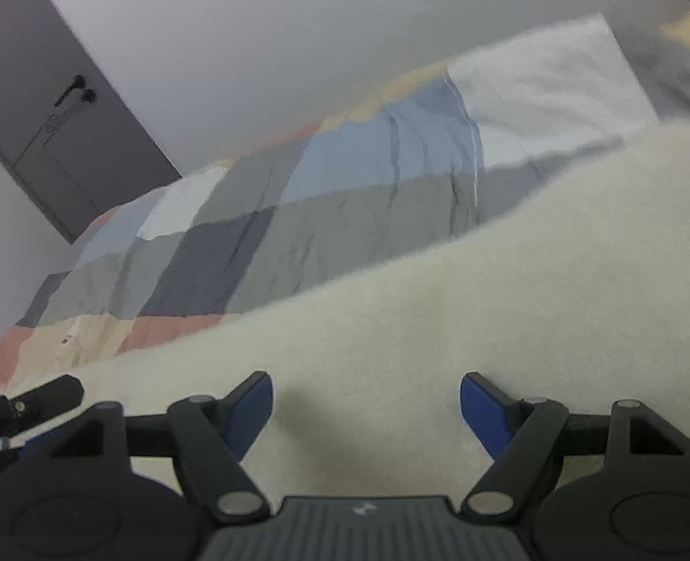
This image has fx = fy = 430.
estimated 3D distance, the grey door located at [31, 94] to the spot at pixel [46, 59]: 0.206 m.
